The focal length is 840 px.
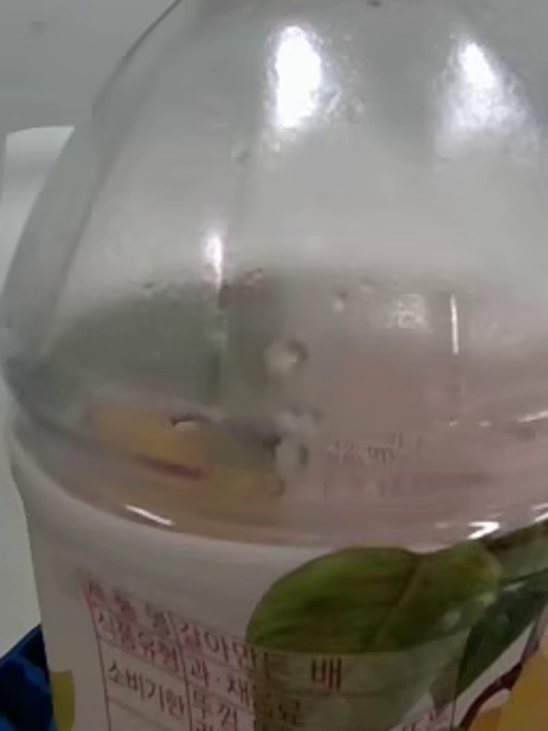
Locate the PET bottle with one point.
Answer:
[333, 350]

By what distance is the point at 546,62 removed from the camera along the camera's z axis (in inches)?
59.64

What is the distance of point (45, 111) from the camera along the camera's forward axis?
1315mm

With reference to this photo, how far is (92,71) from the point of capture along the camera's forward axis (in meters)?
1.302

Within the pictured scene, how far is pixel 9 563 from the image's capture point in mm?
278
